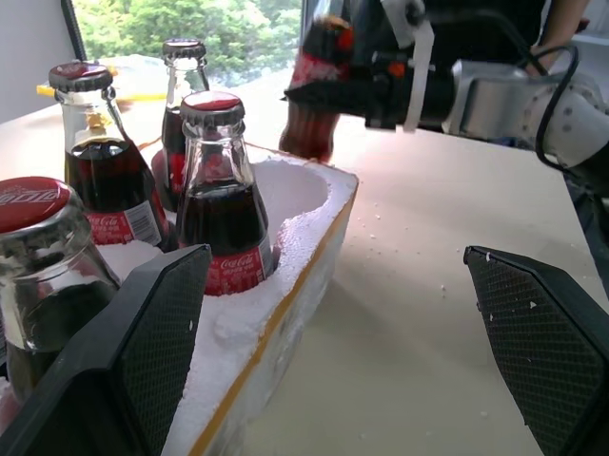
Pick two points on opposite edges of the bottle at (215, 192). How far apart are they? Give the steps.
True size ≈ 3.9 cm
Edge pixels: (181, 197), (257, 187)
Apparent size = √((257 − 181)² + (197 − 187)²) = 77 px
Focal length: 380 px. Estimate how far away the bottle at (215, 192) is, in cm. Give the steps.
Distance = focal length × true size / apparent size = 380 × 3.9 / 77 = 19.2 cm
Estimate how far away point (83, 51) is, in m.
0.808
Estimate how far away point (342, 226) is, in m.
0.268
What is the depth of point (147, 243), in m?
0.214
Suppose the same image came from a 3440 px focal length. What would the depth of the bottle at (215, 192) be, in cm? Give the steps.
Distance = focal length × true size / apparent size = 3440 × 3.9 / 77 = 174.2 cm
